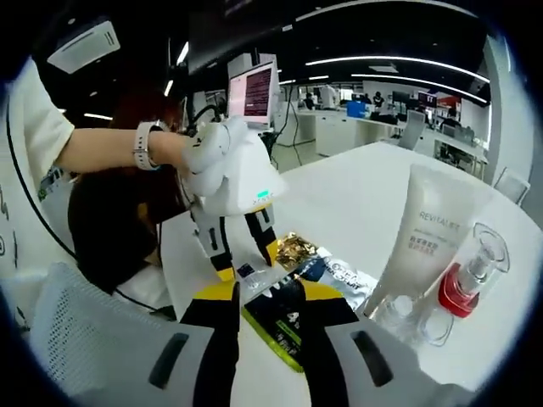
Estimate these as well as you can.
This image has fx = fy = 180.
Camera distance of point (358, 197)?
Its depth is about 0.400 m.
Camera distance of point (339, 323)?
Its depth is about 0.058 m.
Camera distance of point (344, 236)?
Its depth is about 0.296 m.
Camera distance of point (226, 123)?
Its depth is about 0.113 m.
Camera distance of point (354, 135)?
Its depth is about 2.204 m.
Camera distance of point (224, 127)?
Its depth is about 0.108 m.
